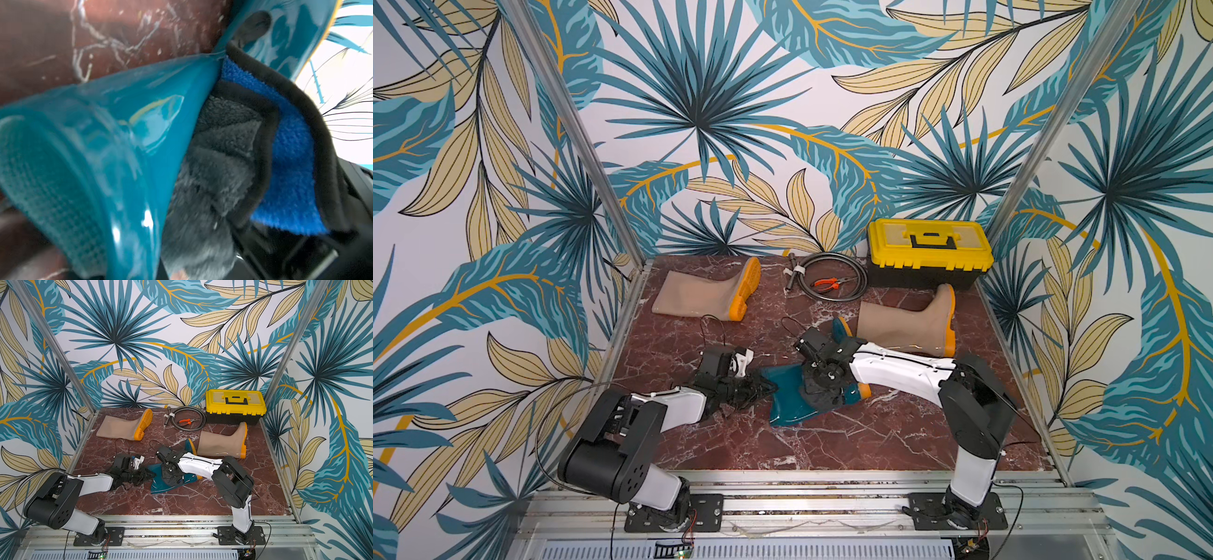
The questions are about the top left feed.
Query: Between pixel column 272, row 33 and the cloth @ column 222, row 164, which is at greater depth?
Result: pixel column 272, row 33
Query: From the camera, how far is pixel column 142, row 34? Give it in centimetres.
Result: roughly 11.5cm
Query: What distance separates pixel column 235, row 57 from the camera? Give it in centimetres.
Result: roughly 15.0cm
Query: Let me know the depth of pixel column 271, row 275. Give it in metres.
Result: roughly 0.149m
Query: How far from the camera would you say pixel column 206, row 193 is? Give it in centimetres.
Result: roughly 12.7cm
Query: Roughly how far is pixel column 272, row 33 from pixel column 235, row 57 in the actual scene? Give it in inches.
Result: roughly 2.4in
